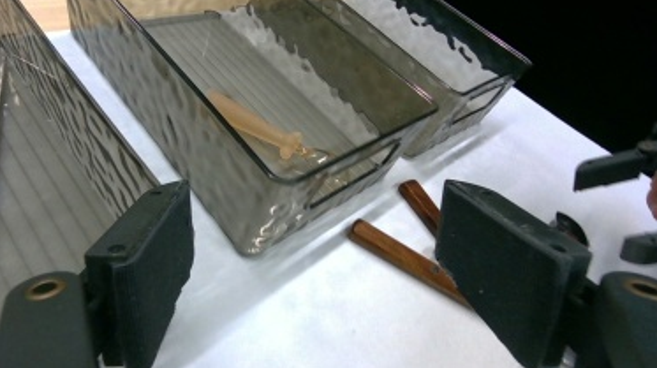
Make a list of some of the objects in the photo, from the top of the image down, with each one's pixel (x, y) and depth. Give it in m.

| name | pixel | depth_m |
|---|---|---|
| light wooden handle utensil | [242, 118] | 0.305 |
| brown wooden handle utensil | [411, 191] | 0.300 |
| brown wooden handle utensil | [361, 233] | 0.258 |

